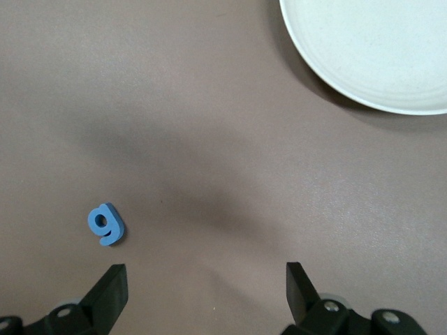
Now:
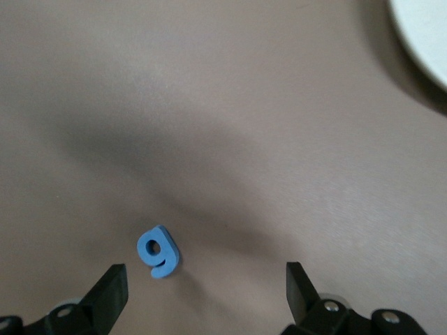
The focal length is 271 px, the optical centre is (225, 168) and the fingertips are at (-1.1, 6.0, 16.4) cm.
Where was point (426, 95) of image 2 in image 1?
[326, 92]
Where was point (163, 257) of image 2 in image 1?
[109, 229]
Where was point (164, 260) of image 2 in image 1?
[110, 231]
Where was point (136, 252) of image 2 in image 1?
[87, 225]
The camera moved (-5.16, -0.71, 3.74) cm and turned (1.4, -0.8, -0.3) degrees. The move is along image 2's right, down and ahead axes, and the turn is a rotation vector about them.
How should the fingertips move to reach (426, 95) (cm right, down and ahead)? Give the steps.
Same point in image 1: (326, 92)
Lens distortion: small
Without the rotation = (326, 92) rotated by (-1.4, 0.8, 0.3) degrees = (330, 99)
Parallax in x = 330 − 426 = -96 px
Pixels from centre = 330 − 225 = 105 px
Depth = (focal length × move right − pixels from centre × move ahead) ÷ parallax = (271 × (-5.16) − 105 × 3.74) ÷ (-96) = (-1398.36 − 392.7) ÷ (-96) = -1791.06 ÷ (-96) = 18.7 cm
Right of the camera ≈ 14.1 cm
Down from the camera ≈ -5.1 cm
Offset = (right, down, depth) − fingertips = (14.1, -5.1, 18.7) − (-1.1, 6.0, 16.4) = (15.2, -11.1, 2.3) cm
Between the fingers? no
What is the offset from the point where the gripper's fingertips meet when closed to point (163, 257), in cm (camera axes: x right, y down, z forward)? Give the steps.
Same point in image 1: (109, 229)
Lens distortion: small
Without the rotation = (109, 229) rotated by (-1.4, 0.8, 0.3) degrees = (112, 235)
Parallax in x = 112 − 163 = -51 px
Pixels from centre = 112 − 225 = -113 px
Depth = (focal length × move right − pixels from centre × move ahead) ÷ parallax = (271 × (-5.16) − (-113) × 3.74) ÷ (-51) = (-1398.36 − (-422.62)) ÷ (-51) = -975.74 ÷ (-51) = 19.1 cm
Right of the camera = (x − centre x) × depth ÷ focal length = (163 − 225) × 19.1 ÷ 271 = -4.4 cm
Down from the camera = (y − centre y) × depth ÷ focal length = (257 − 168) × 19.1 ÷ 271 = 6.3 cm
Offset = (right, down, depth) − fingertips = (-4.4, 6.3, 19.1) − (-1.1, 6.0, 16.4) = (-3.3, 0.3, 2.7) cm
Between the fingers? no
